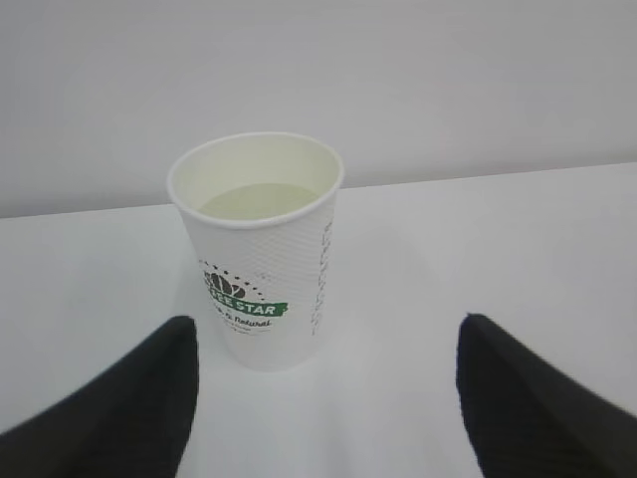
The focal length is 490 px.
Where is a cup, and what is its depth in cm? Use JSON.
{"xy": [260, 260], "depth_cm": 21.5}
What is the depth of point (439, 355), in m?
0.285
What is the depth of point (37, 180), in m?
0.407
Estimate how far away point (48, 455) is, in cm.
6.5
